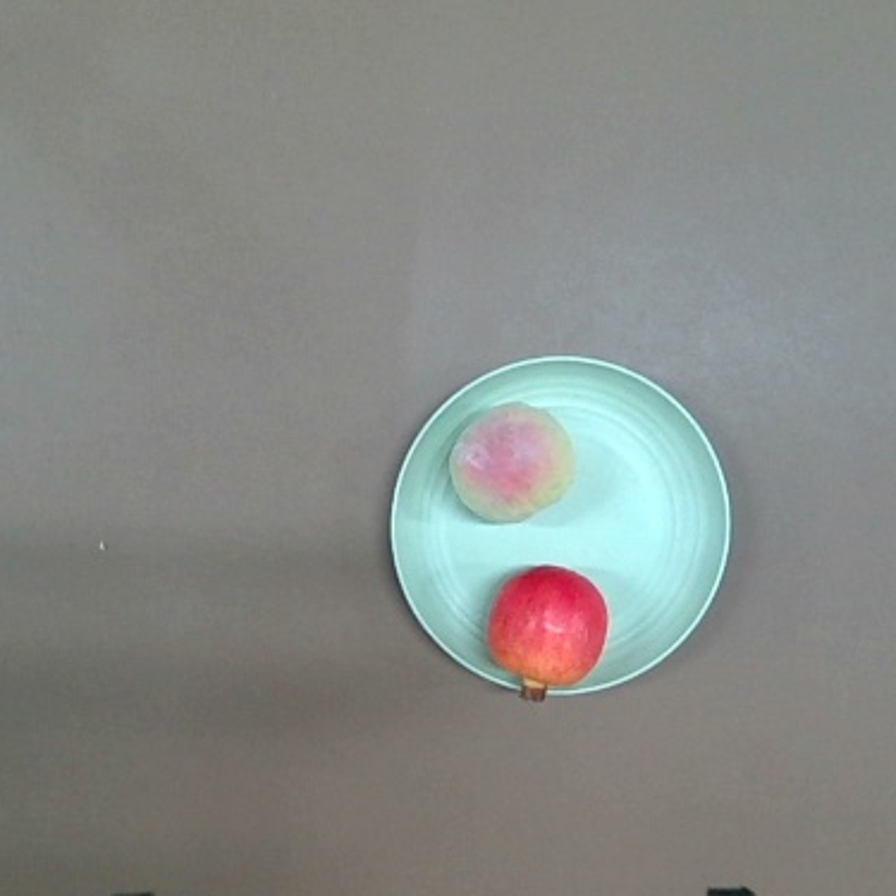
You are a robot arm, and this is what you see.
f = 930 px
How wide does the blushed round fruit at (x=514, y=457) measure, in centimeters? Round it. 8 centimeters.
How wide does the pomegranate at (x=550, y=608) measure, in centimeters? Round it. 8 centimeters.
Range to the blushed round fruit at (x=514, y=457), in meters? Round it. 0.56 meters.
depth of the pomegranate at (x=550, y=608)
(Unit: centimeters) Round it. 57 centimeters.
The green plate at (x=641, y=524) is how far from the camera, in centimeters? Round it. 63 centimeters.
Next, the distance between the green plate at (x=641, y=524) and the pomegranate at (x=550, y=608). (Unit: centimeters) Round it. 10 centimeters.
